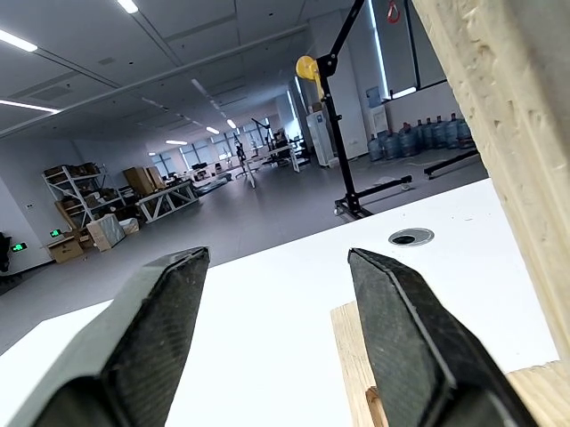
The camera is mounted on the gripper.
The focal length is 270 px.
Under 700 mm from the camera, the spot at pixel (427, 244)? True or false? True.
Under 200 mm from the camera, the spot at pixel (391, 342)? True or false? True.
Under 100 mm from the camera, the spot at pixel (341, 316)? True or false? False.
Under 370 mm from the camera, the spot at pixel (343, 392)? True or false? True.
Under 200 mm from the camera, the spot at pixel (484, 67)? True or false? True.
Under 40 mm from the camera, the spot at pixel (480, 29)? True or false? False.
